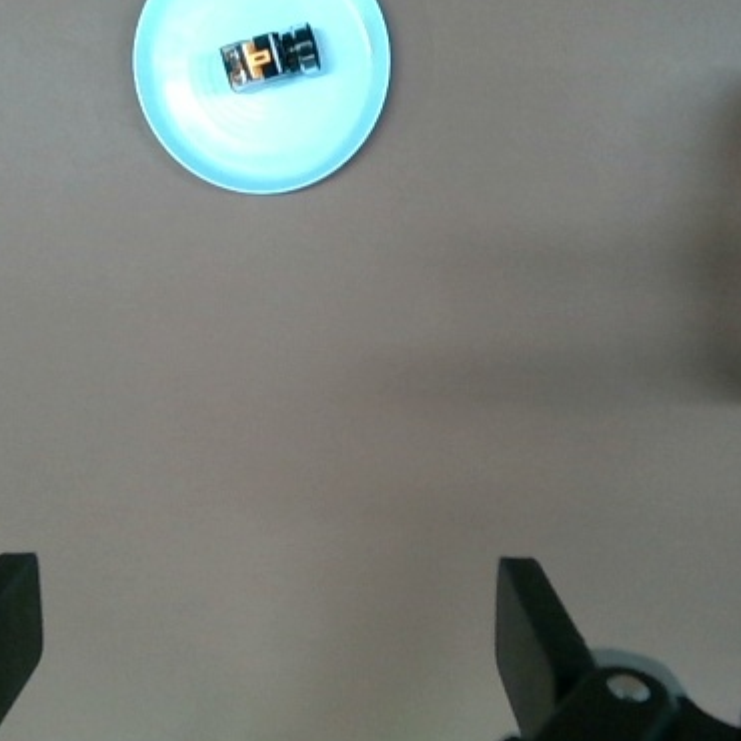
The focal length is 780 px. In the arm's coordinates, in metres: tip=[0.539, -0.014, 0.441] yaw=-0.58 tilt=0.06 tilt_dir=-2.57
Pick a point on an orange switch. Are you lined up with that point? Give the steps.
Orange switch: pixel (273, 57)
Spot straight below the gripper: (318, 303)
Error right in the image ≈ -0.028 m
Error up in the image ≈ 0.179 m
Image right, in the arm's axes = (cos(yaw), sin(yaw)) = (cos(-0.58), sin(-0.58)) = (0.836, -0.548)
Image up, in the arm's axes = (-sin(yaw), cos(yaw)) = (0.548, 0.836)
Move = error right × image right + error up × image up = -0.028 × (0.836, -0.548) + 0.179 × (0.548, 0.836) = (0.075, 0.165) m
New position = tip + move = (0.539, -0.014) + (0.075, 0.165) = (0.614, 0.151) m
Distance to move = √(0.075² + 0.165²) = 0.181 m
Lined up (within 0.02 m)? 0.181 ≥ 0.02, so no
